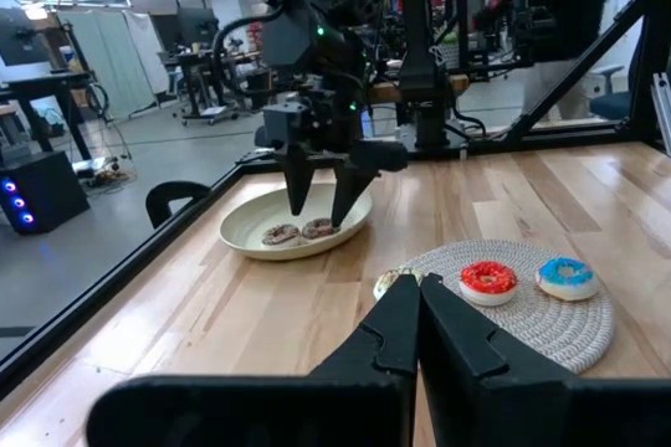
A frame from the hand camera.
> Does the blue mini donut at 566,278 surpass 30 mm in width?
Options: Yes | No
Yes
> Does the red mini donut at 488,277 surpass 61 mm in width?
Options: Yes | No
No
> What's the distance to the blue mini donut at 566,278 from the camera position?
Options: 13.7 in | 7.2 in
13.7 in
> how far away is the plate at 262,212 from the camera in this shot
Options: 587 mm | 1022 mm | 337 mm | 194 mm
587 mm
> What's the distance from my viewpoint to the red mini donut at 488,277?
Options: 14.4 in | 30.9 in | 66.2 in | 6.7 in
14.4 in
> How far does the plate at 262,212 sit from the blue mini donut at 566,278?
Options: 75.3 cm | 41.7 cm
41.7 cm
